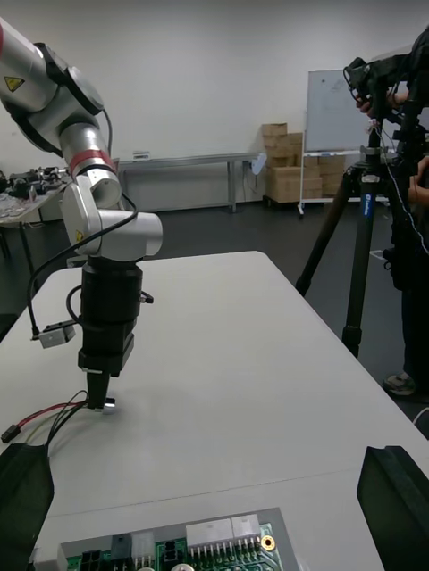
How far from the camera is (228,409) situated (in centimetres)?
54.9

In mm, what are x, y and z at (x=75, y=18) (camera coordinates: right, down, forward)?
(-1690, -3392, 4381)

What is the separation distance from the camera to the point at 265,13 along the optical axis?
4.575 meters

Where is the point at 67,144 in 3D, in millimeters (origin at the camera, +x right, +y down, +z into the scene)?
(-212, -214, 522)

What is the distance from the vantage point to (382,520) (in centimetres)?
8.6

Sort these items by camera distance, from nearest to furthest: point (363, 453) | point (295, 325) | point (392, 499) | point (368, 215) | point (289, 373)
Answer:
point (392, 499), point (363, 453), point (289, 373), point (295, 325), point (368, 215)

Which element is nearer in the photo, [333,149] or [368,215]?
[368,215]

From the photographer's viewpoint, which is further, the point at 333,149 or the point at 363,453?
the point at 333,149

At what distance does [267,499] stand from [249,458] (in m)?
0.062

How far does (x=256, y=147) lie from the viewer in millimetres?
5215

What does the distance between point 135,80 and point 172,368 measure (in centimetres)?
508.2

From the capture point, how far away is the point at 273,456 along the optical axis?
464 mm

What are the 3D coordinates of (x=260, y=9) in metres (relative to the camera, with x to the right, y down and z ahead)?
(0.667, -3.636, 4.544)

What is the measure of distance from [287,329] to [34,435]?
1.683 feet

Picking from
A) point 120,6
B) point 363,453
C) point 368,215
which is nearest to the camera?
point 363,453

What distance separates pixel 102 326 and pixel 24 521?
1.381ft

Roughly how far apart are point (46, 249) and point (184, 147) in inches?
98.10

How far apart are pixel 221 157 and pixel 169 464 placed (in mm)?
5093

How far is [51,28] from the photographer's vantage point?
439.6 centimetres

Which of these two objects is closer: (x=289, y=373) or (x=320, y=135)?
(x=289, y=373)

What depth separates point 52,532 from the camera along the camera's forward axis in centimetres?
38.6

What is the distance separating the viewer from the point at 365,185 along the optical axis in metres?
0.971

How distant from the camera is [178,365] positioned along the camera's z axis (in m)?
0.665
